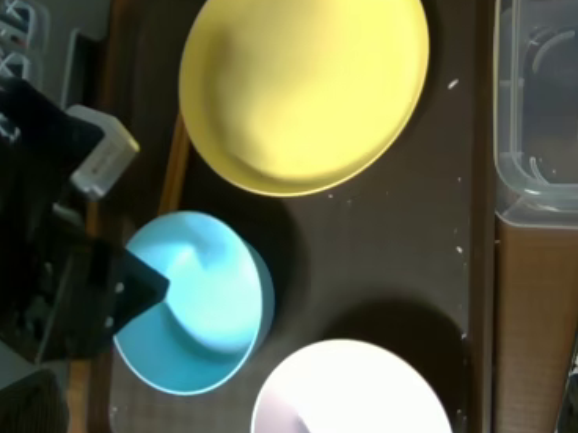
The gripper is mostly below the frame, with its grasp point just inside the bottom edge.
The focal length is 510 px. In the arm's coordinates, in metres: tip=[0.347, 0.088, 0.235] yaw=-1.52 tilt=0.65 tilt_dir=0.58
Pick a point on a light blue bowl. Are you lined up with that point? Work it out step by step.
Light blue bowl: at (187, 344)
Going straight down, the gripper lands at: (446, 333)
Gap right in the picture: about -0.186 m
Gap up in the picture: about -0.015 m
Picture right, in the arm's axes = (cos(yaw), sin(yaw)) = (cos(-1.52), sin(-1.52)) = (0.051, -0.999)
Picture up, in the arm's axes = (-sin(yaw), cos(yaw)) = (0.999, 0.051)
Move = gap right * picture right + gap up * picture up = -0.186 * (0.051, -0.999) + (-0.015) * (0.999, 0.051) = (-0.024, 0.185) m
New position = tip + move = (0.347, 0.088) + (-0.024, 0.185) = (0.323, 0.273) m
Length of the move = sqrt((-0.024)^2 + 0.185^2) = 0.187 m
Lined up (within 0.02 m)? 0.187 >= 0.02, so no
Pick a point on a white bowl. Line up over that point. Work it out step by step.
White bowl: at (351, 427)
Going straight down, the gripper lands at: (446, 333)
Gap right in the picture: about -0.059 m
Gap up in the picture: about -0.061 m
Picture right, in the arm's axes = (cos(yaw), sin(yaw)) = (cos(-1.52), sin(-1.52)) = (0.051, -0.999)
Picture up, in the arm's axes = (-sin(yaw), cos(yaw)) = (0.999, 0.051)
Move = gap right * picture right + gap up * picture up = -0.059 * (0.051, -0.999) + (-0.061) * (0.999, 0.051) = (-0.064, 0.056) m
New position = tip + move = (0.347, 0.088) + (-0.064, 0.056) = (0.283, 0.144) m
Length of the move = sqrt((-0.064)^2 + 0.056^2) = 0.085 m
Lined up already (within 0.02 m)? 0.085 >= 0.02, so no
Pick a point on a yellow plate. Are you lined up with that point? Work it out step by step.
Yellow plate: at (305, 58)
Going straight down, the gripper lands at: (446, 333)
Gap right in the picture: about -0.093 m
Gap up in the picture: about 0.191 m
Picture right, in the arm's axes = (cos(yaw), sin(yaw)) = (cos(-1.52), sin(-1.52)) = (0.051, -0.999)
Picture up, in the arm's axes = (-sin(yaw), cos(yaw)) = (0.999, 0.051)
Move = gap right * picture right + gap up * picture up = -0.093 * (0.051, -0.999) + 0.191 * (0.999, 0.051) = (0.186, 0.103) m
New position = tip + move = (0.347, 0.088) + (0.186, 0.103) = (0.533, 0.191) m
Length of the move = sqrt(0.186^2 + 0.103^2) = 0.213 m
Lined up (within 0.02 m)? 0.213 >= 0.02, so no
